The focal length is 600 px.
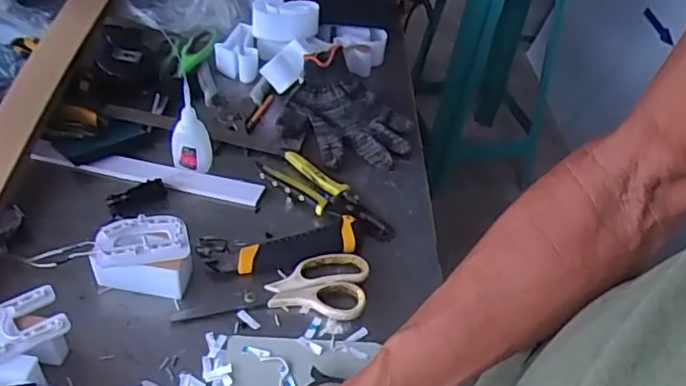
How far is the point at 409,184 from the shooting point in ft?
2.354

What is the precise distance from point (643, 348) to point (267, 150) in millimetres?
534

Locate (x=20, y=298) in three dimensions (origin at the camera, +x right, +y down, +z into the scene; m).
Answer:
(-0.265, 0.086, 0.488)

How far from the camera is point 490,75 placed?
74.33 inches

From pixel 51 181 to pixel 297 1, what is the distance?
40.6 cm

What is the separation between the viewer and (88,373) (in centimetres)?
50.0

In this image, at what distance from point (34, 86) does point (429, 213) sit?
20.48 inches

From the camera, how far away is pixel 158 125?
2.417 ft

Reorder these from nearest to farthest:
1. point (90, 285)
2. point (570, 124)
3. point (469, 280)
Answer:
1. point (469, 280)
2. point (90, 285)
3. point (570, 124)

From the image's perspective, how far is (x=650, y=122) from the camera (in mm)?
320

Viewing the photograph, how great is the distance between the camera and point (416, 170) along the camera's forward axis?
0.738m

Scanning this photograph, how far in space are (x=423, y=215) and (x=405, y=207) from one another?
2.3cm

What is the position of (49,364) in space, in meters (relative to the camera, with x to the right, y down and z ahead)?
(-0.248, 0.145, 0.501)

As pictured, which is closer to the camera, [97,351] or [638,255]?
[638,255]

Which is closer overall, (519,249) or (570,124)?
(519,249)

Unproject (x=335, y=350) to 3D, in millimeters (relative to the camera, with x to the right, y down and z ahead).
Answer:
(-6, 140, 532)

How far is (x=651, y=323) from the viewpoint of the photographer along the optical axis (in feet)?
0.854

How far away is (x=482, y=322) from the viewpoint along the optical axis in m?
0.355

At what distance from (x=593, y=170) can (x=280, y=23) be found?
1.914ft

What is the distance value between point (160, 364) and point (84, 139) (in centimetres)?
31.1

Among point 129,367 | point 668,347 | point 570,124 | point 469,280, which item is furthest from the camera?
point 570,124

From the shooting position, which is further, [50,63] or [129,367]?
[50,63]

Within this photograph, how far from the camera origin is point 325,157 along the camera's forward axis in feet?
2.377
